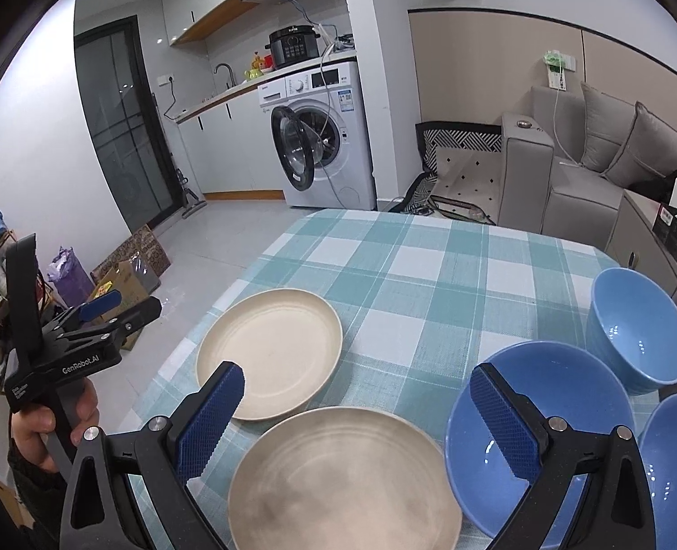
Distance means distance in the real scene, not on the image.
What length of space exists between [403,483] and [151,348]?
4.274 feet

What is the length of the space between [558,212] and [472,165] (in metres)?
0.90

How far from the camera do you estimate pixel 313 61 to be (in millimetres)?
1093

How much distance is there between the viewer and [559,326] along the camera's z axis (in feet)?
0.89

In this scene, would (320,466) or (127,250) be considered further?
(127,250)

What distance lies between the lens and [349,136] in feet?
4.15

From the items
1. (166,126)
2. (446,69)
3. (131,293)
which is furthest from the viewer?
(166,126)

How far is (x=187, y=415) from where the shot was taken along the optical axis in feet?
0.23

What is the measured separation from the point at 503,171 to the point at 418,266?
2.492 feet

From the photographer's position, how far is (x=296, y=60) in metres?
1.18

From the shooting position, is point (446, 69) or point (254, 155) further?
point (254, 155)

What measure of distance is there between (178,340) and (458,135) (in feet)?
6.23

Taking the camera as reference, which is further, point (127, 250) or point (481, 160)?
point (481, 160)

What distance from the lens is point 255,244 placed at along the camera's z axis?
154.2cm

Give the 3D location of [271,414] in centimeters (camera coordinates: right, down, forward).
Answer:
(-7.4, 14.8, 26.2)

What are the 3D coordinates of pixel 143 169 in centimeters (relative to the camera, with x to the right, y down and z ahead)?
(-171.8, -93.8, 184.1)

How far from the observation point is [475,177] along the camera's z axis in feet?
5.14

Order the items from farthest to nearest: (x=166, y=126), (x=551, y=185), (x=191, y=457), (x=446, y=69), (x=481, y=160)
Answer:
(x=166, y=126)
(x=481, y=160)
(x=446, y=69)
(x=551, y=185)
(x=191, y=457)

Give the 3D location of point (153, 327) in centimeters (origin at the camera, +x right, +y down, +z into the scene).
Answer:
(-95.2, 25.2, 116.6)

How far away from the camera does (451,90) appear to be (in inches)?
50.85

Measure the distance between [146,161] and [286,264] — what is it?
2315mm

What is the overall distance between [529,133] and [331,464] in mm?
1125

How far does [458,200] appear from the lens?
4.745 ft
